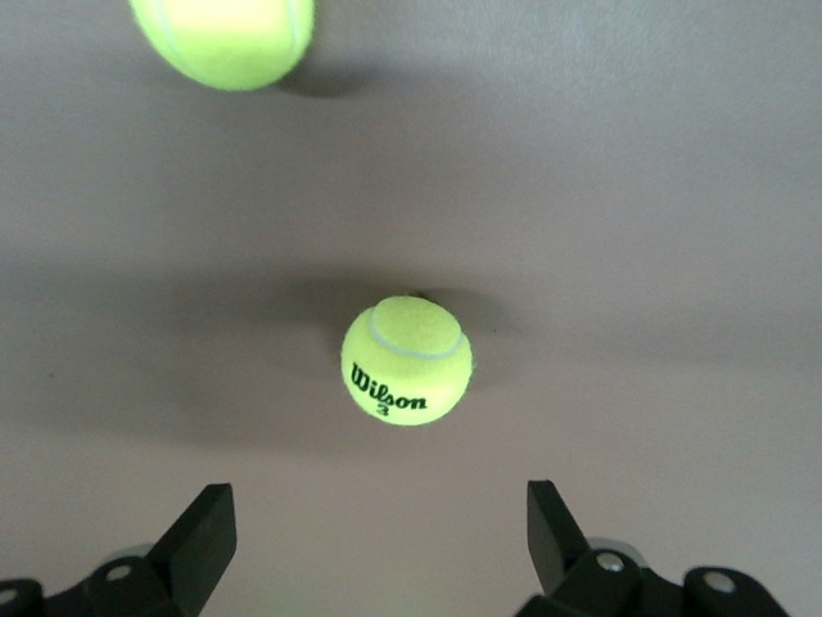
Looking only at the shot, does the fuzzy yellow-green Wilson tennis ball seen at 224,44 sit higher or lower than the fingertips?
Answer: The fuzzy yellow-green Wilson tennis ball seen at 224,44 is higher in the shot.
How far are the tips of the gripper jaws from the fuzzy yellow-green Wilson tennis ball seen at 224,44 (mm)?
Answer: The fingertips are 168 millimeters from the fuzzy yellow-green Wilson tennis ball seen at 224,44.
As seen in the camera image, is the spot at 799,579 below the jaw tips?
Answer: Yes.
